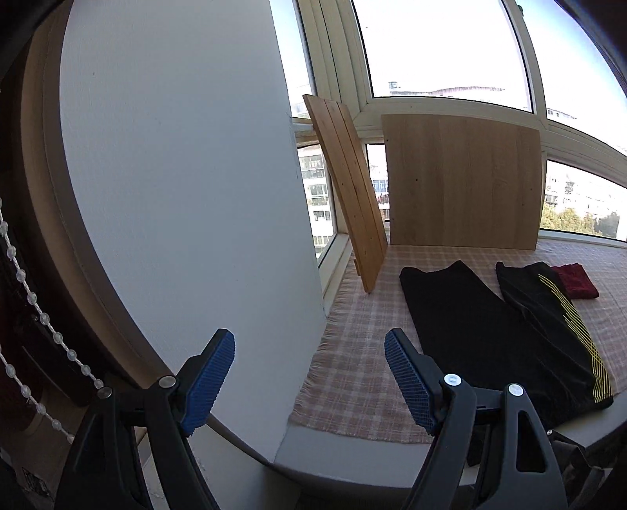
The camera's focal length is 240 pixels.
the surface at (330, 452) range from camera = 0.260 meters
the surface at (151, 215) range from camera = 0.126 meters
the surface at (450, 148) range from camera = 0.557 meters
the surface at (261, 395) range from camera = 0.250 meters
